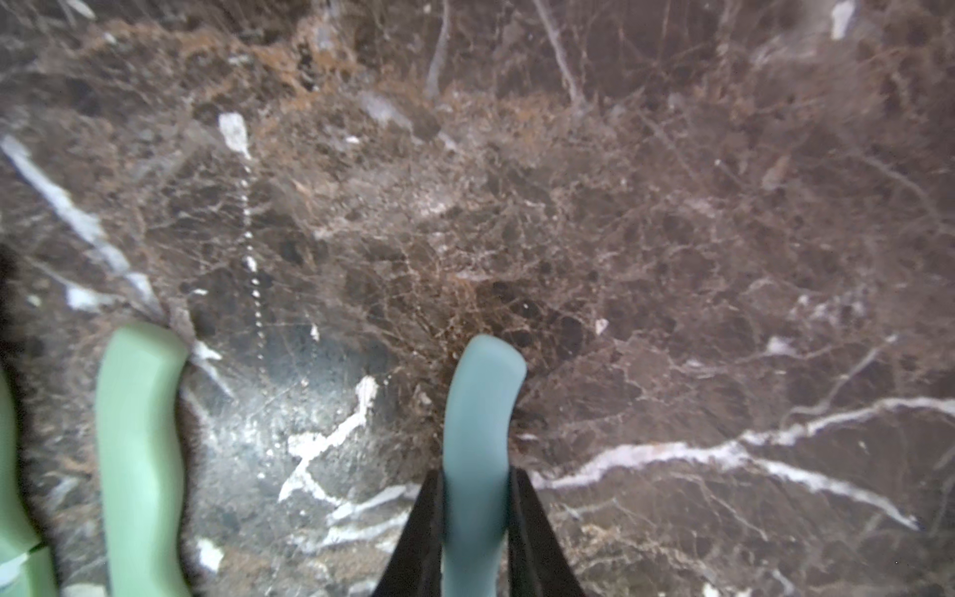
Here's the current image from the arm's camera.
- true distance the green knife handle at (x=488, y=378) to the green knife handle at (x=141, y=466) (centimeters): 10.2
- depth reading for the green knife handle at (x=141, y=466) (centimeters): 9.5
